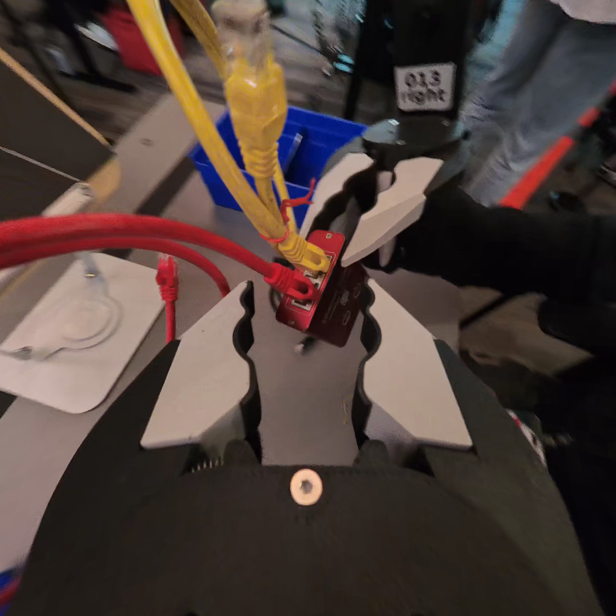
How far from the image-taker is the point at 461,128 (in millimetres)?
181

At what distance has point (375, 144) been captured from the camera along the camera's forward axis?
0.632 ft

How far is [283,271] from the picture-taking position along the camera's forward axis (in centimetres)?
12.6

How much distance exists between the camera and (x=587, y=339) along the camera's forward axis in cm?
35.8

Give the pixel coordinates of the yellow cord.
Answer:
(300, 253)

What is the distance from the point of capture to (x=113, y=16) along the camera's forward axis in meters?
1.742

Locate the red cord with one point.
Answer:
(286,280)

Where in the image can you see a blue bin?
[300,160]

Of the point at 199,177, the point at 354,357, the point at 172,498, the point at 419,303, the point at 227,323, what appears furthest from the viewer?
the point at 199,177

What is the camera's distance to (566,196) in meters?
1.709

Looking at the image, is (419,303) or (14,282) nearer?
(14,282)

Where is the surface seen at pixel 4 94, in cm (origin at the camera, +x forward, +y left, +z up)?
(24.3, 28.5, 20.0)

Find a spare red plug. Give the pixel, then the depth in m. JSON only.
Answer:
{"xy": [166, 276], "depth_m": 0.155}

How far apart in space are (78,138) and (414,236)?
0.375 meters

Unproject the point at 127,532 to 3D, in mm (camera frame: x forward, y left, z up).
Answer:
(44, 30, -38)

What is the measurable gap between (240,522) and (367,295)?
0.094 metres

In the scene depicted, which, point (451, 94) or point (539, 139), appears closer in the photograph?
point (451, 94)

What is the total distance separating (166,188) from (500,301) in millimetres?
875

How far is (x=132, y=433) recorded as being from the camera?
62 millimetres

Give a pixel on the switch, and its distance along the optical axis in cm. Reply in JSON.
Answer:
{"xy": [316, 293], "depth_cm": 13.5}

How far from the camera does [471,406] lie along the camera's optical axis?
0.068 metres

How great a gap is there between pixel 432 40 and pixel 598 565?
476 mm
